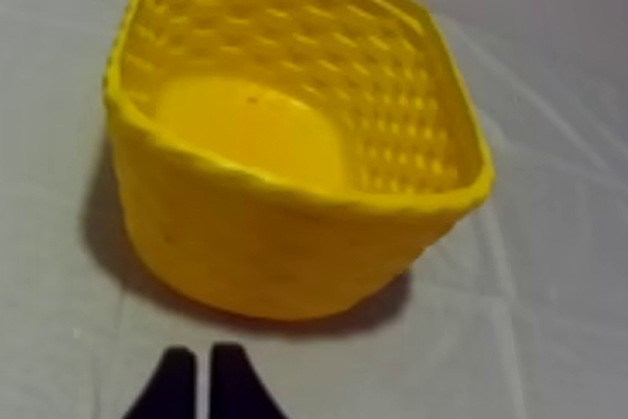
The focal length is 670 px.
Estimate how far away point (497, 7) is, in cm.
63.0
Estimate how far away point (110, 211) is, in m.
0.351
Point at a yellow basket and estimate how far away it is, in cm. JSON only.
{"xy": [243, 202], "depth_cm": 25.2}
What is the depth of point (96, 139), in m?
0.386
